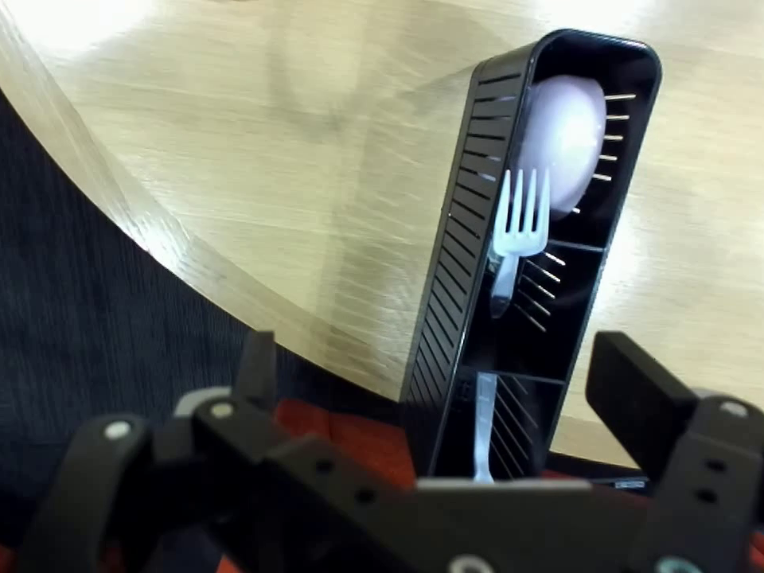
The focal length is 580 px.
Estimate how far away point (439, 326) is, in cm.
34.1
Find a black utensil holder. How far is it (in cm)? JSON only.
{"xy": [523, 344], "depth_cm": 33.5}
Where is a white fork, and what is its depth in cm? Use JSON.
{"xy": [519, 235], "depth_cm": 28.8}
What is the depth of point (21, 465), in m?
1.030
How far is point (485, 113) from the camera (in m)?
0.323
